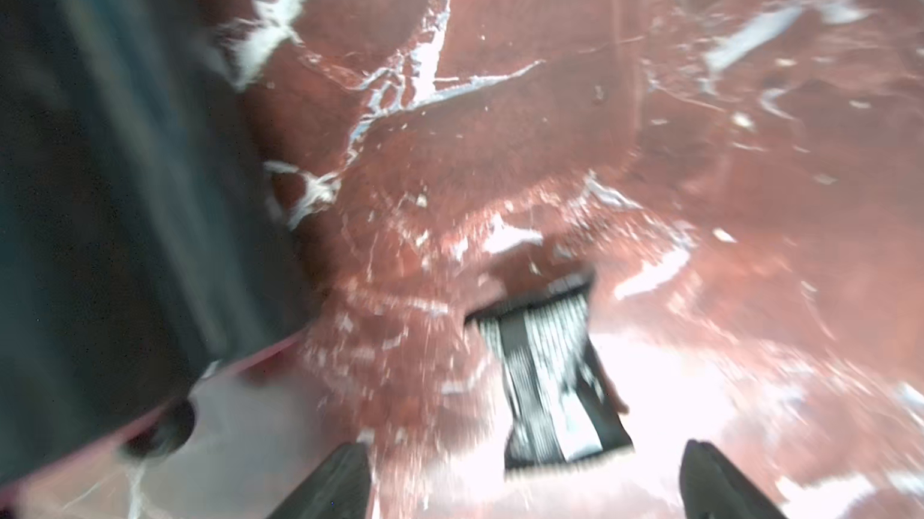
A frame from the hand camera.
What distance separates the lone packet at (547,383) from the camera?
5.8 inches.
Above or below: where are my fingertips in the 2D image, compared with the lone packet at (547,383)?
Below.
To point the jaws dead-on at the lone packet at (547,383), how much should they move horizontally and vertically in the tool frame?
0.3 inches right / 0.9 inches down.
